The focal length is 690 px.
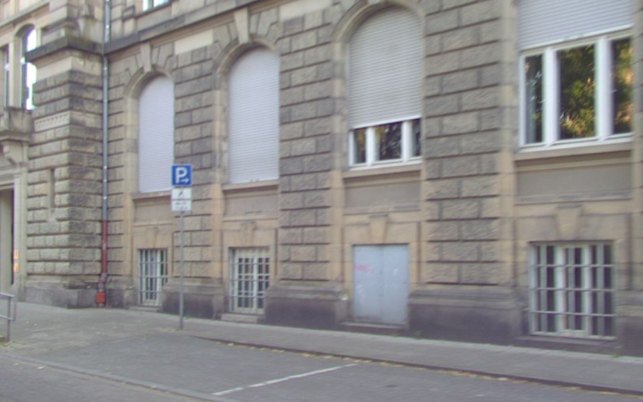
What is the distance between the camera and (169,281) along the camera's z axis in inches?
651

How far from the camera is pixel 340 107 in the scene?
13398 mm

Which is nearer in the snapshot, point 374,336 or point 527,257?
point 527,257

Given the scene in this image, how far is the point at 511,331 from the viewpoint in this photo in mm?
10518

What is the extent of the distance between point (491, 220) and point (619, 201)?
6.30 feet

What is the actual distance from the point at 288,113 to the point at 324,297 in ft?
12.2

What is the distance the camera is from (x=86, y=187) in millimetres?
17935

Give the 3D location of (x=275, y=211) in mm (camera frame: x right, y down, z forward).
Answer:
(-988, 216, 14543)

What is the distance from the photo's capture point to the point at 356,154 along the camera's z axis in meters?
13.6

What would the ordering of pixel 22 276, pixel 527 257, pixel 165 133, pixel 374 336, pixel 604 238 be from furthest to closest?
pixel 22 276
pixel 165 133
pixel 374 336
pixel 527 257
pixel 604 238

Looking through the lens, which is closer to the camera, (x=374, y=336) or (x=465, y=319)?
(x=465, y=319)

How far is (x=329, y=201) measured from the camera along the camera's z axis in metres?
13.2

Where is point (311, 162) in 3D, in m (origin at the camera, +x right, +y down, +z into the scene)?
(-0.21, -0.71, 13.61)

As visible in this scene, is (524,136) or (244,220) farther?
(244,220)

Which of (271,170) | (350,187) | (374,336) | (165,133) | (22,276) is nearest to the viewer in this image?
(374,336)

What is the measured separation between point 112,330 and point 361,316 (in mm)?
5389

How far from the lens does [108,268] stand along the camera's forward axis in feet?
59.1

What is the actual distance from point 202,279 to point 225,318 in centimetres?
111

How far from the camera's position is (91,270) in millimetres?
17869

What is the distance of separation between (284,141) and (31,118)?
8.89 metres

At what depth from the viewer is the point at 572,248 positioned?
10.4 metres

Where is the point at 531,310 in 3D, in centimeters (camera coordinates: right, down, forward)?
(323, 164, 1064)

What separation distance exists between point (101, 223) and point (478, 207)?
10.9 metres
